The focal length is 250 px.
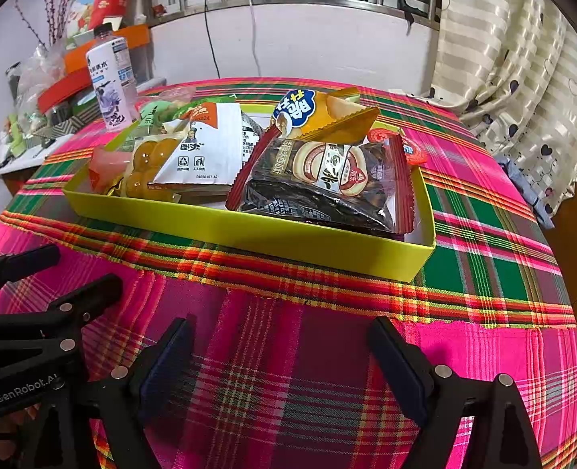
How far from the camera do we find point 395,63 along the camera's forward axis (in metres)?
0.507

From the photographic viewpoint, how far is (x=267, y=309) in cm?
12.1

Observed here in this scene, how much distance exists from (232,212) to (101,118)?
0.513 meters

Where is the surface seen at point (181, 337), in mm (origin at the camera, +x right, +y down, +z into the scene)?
(-43, 42, 88)

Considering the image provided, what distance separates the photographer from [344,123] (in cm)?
14.5

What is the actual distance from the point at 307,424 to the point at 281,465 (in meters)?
0.023

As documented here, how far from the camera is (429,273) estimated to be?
138 mm

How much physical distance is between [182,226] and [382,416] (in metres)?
0.151

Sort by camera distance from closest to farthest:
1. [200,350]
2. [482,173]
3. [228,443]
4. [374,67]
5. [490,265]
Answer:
[228,443] < [200,350] < [490,265] < [482,173] < [374,67]

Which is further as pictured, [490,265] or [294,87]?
[294,87]

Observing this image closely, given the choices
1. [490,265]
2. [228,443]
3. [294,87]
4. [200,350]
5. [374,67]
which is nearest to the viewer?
[228,443]

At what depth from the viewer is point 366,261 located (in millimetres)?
125

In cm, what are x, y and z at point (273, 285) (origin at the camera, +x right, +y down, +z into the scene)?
(-0.8, 2.7, 13.1)

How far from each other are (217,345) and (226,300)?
25mm

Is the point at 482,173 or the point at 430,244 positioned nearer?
the point at 430,244

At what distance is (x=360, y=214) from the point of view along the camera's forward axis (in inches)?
4.40

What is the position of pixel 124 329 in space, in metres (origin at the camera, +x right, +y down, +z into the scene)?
(-0.092, 0.052, 0.108)

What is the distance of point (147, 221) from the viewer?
0.479 feet

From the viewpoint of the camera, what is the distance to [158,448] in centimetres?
6.9

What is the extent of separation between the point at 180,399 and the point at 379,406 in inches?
3.69

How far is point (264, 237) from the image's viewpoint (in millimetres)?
130

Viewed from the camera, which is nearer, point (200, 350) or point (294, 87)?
point (200, 350)

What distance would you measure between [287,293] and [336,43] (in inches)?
26.65
